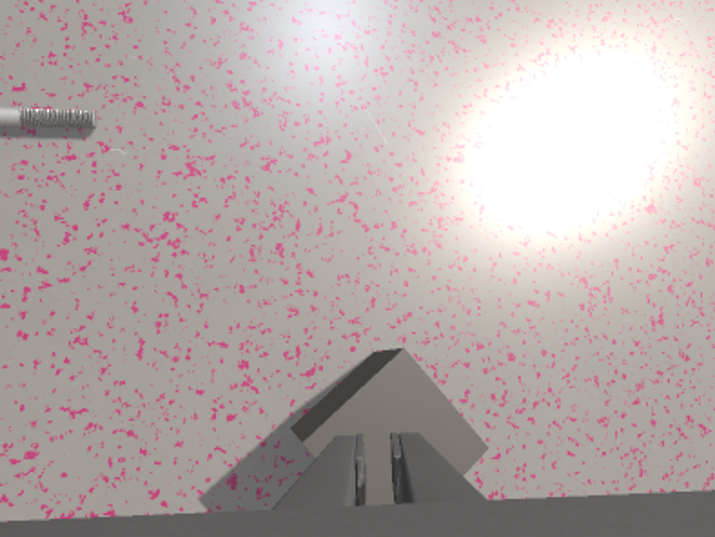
which farther the bolt at [15, 117] vs the block at [387, 410]: The bolt.
sensor-to-pixel [20, 175] distance: 18.4 cm.
estimated 3D distance, the block at [387, 410] to the bolt at [15, 117]: 14.9 cm.
